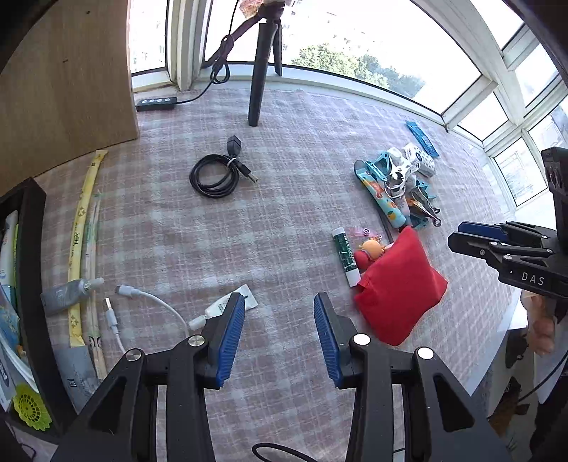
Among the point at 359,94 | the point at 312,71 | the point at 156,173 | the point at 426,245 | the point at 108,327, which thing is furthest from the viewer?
the point at 359,94

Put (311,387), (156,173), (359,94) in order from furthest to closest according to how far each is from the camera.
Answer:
(359,94) > (156,173) > (311,387)

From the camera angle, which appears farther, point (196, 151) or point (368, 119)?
point (368, 119)

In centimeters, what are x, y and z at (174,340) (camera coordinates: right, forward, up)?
(-10.2, 17.6, -9.6)

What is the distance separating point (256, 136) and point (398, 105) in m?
0.484

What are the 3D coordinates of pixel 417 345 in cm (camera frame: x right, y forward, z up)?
(20.0, 24.6, -15.2)

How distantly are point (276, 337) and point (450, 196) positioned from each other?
0.502m

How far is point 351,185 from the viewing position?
0.983ft

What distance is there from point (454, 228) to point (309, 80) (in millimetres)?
441

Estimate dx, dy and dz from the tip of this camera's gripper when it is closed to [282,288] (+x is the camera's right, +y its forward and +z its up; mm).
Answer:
(2, 94, -15)

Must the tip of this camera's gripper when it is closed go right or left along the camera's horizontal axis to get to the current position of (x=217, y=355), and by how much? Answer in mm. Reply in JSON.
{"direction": "left", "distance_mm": 24}

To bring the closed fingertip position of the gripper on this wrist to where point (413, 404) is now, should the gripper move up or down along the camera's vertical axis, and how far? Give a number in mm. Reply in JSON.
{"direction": "down", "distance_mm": 20}

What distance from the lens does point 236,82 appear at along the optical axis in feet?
1.051

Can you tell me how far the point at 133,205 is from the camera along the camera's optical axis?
0.205 m

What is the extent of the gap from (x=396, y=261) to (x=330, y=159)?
0.178 m

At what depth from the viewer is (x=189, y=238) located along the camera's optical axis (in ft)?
0.698

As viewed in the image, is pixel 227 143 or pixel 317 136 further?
pixel 317 136

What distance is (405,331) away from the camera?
0.213 metres

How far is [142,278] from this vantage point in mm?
186

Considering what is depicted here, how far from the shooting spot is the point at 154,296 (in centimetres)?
18.4

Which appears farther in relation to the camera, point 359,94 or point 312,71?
point 359,94

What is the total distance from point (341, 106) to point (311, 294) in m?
0.379

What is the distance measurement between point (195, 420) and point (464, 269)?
50.5cm

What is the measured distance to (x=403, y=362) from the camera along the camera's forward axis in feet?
0.201

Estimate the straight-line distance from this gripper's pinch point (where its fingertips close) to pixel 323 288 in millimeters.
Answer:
118

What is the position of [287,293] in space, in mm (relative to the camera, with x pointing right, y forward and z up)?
(6, 224, -54)

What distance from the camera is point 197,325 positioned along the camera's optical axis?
18.8 cm
